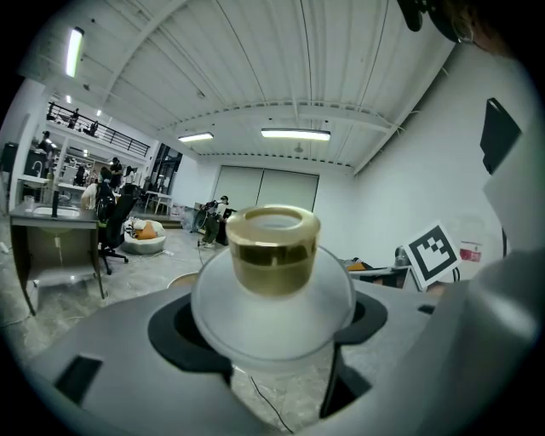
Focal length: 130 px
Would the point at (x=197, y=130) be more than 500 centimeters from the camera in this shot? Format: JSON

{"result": false}

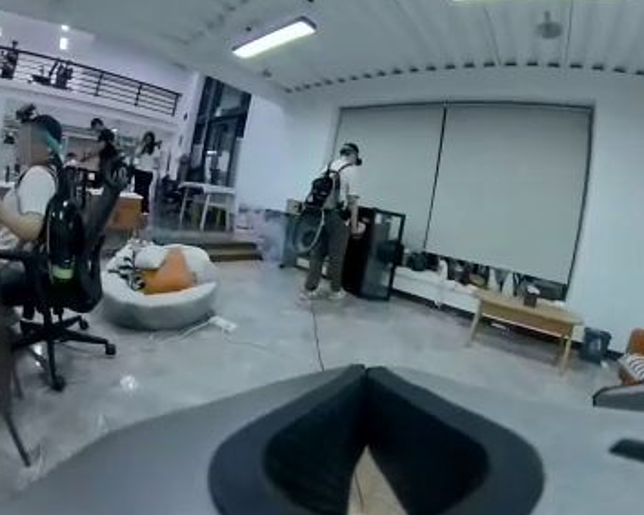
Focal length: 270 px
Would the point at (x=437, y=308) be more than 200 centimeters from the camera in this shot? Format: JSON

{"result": true}

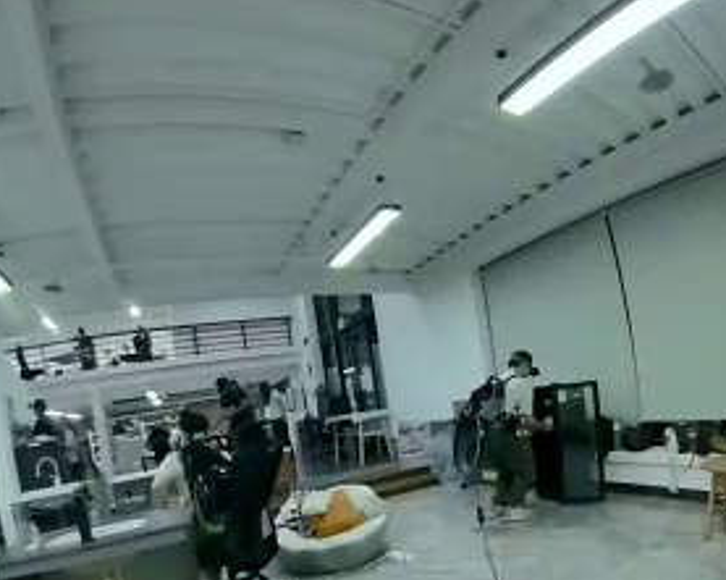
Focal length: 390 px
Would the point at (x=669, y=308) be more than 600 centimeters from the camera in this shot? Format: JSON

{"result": false}

